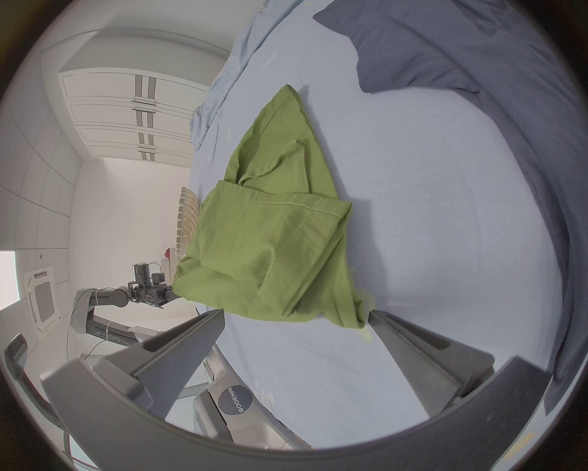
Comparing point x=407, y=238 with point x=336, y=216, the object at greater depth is point x=336, y=216.
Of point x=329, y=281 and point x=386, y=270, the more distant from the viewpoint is point x=329, y=281.
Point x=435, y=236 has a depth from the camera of 6.5 centimeters.
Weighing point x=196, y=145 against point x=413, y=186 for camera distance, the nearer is point x=413, y=186.
